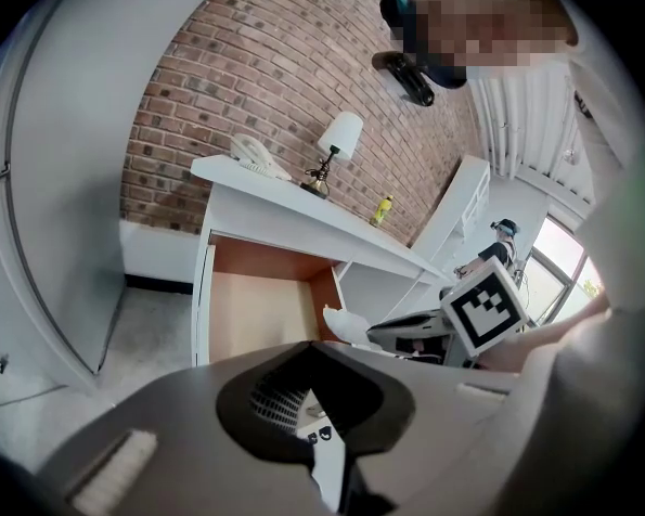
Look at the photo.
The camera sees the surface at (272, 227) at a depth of 25.8 centimetres.
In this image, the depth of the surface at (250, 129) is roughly 55.0 centimetres.
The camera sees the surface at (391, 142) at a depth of 91.1 centimetres.
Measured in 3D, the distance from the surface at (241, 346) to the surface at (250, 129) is 76.9 centimetres.
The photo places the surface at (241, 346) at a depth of 27.6 centimetres.
